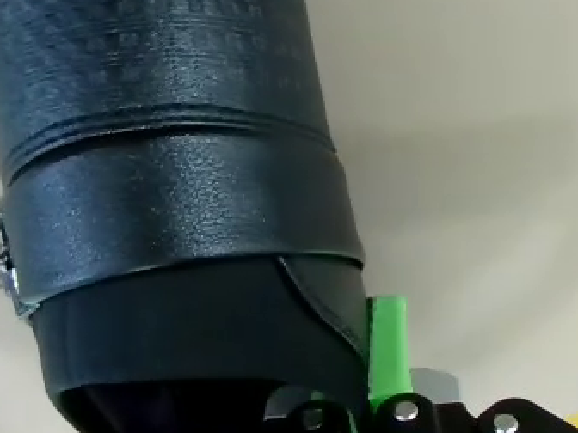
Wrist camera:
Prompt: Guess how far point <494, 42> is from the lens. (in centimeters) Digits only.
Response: 17

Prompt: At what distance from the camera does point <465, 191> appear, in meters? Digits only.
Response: 0.19

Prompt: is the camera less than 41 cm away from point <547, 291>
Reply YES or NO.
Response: YES.

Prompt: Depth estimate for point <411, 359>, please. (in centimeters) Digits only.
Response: 23

